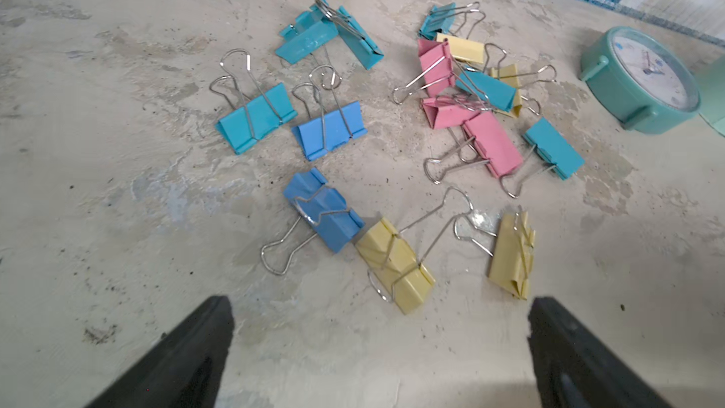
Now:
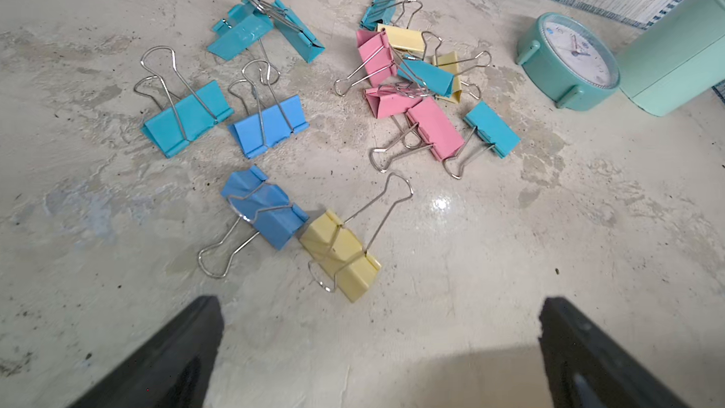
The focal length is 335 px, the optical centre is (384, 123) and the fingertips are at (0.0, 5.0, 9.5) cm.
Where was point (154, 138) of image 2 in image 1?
[226, 135]
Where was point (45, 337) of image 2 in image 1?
[128, 312]
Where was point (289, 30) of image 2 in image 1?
[351, 36]
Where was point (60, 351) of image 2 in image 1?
[139, 327]
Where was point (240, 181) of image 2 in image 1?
[303, 182]
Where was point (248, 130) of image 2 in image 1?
[310, 133]
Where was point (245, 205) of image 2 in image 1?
[309, 207]
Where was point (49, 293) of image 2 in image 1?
[132, 271]
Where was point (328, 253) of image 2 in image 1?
[384, 262]
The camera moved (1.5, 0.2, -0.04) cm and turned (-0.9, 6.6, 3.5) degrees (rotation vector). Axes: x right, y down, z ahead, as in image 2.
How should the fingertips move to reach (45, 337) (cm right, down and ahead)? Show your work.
In image 1: (128, 312)
Lens distortion: small
Without the rotation = (128, 312) rotated by (0.9, -6.6, -3.5) degrees = (77, 342)
Disparity in x = 77 − 45 = 32 px
Pixels from centre = 77 − 384 = -307 px
Depth = (focal length × move right − pixels from centre × move ahead) ÷ disparity = (335 × 1.5 − (-307) × (-0.04)) ÷ 32 = (502.5 − 12.28) ÷ 32 = 490.22 ÷ 32 = 15.3 cm
Right of the camera ≈ -15.5 cm
Down from the camera ≈ 9.2 cm
From the fingertips = (right, down, depth) − fingertips = (-15.5, 9.2, 15.3) − (0.0, 5.0, 9.5) = (-15.5, 4.2, 5.8) cm
If I closed now, would that point be between the fingertips? no
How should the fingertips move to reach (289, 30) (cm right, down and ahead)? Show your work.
In image 1: (351, 36)
Lens distortion: small
Without the rotation = (351, 36) rotated by (0.9, -6.6, -3.5) degrees = (306, 32)
Disparity in x = 306 − 289 = 17 px
Pixels from centre = 306 − 384 = -78 px
Depth = (focal length × move right − pixels from centre × move ahead) ÷ disparity = (335 × 1.5 − (-78) × (-0.04)) ÷ 17 = (502.5 − 3.12) ÷ 17 = 499.38 ÷ 17 = 29.4 cm
Right of the camera ≈ -8.3 cm
Down from the camera ≈ -7.6 cm
From the fingertips = (right, down, depth) − fingertips = (-8.3, -7.6, 29.4) − (0.0, 5.0, 9.5) = (-8.3, -12.6, 19.9) cm
If I closed now, would that point be between the fingertips? no
